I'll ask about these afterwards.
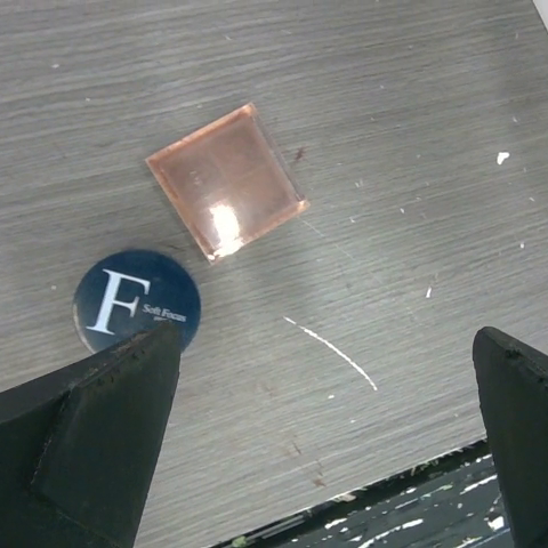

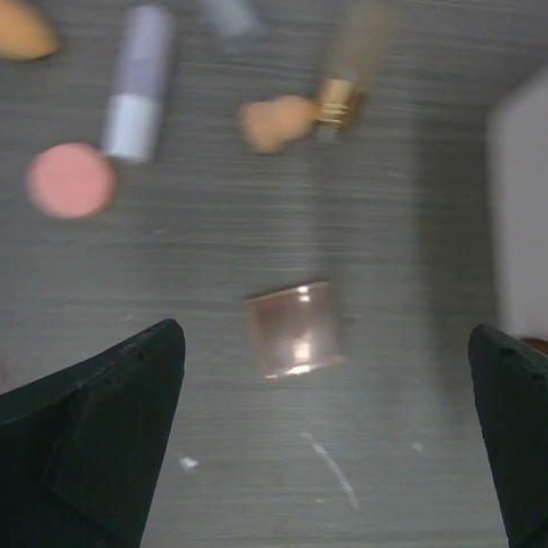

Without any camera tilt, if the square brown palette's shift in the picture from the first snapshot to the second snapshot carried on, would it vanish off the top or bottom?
bottom
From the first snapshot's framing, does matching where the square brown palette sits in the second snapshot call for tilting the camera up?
yes
